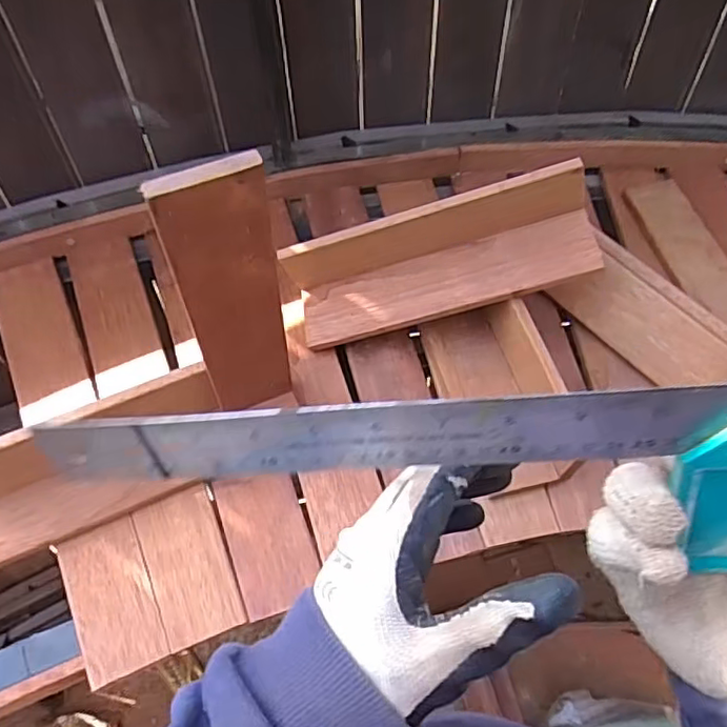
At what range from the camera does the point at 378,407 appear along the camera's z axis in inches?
9.56

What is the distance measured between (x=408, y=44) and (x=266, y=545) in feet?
1.737

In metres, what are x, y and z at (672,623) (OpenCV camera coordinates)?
(0.142, 0.120, 0.291)

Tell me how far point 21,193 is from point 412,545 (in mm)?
598

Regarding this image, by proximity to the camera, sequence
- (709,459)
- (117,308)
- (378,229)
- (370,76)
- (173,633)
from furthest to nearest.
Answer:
(370,76)
(117,308)
(378,229)
(173,633)
(709,459)

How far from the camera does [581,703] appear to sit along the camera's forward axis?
114.4 centimetres

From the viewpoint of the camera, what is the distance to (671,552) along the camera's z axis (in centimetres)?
25.0

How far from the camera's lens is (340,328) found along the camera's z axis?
599mm

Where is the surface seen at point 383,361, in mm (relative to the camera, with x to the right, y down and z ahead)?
(19, -2, 604)

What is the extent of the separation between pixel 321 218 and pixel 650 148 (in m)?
0.399

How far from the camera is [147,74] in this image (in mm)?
628

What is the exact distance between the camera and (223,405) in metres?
0.527

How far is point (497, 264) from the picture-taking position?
580mm

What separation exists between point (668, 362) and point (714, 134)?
363mm

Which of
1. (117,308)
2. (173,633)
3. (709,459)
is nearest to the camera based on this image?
(709,459)

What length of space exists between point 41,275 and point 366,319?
13.29 inches

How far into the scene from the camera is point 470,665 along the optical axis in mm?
248

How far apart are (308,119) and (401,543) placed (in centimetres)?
56.3

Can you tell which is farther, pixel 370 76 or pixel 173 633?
pixel 370 76

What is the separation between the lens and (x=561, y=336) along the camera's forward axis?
0.629 meters

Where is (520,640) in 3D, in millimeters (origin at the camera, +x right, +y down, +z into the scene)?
(61, 108, 247)

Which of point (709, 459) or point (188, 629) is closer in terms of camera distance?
point (709, 459)

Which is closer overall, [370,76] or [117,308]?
[117,308]
